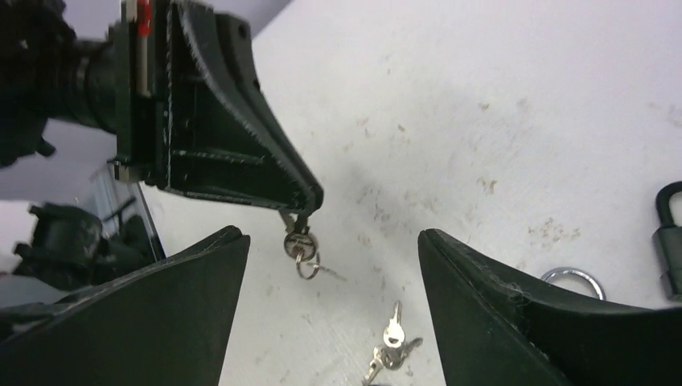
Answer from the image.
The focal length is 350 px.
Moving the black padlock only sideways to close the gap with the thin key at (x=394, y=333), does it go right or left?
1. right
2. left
2.
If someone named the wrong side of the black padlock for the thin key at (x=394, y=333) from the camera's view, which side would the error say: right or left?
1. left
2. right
2.
